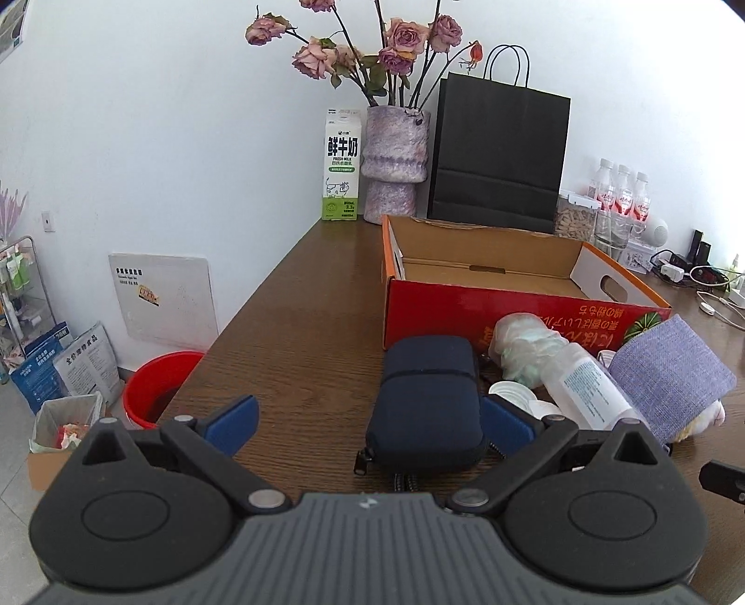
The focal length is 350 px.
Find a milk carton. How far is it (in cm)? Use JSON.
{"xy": [341, 168], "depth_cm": 65.1}
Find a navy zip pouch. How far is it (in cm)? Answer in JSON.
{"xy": [426, 400], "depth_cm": 20.7}
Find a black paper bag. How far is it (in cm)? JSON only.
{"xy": [501, 158], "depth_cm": 59.4}
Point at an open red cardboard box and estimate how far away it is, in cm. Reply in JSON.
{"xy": [466, 312], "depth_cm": 29.2}
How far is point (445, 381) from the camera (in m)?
0.222
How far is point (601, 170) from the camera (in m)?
0.627
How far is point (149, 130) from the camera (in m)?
0.717
